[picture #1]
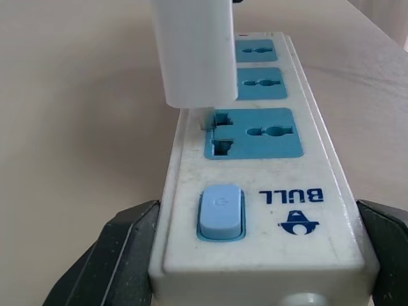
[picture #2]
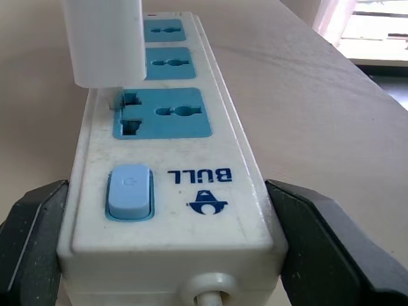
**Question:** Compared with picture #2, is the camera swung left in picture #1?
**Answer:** Yes.

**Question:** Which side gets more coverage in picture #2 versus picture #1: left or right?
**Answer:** Right.

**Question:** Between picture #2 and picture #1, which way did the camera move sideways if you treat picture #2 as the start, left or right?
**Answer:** Left.

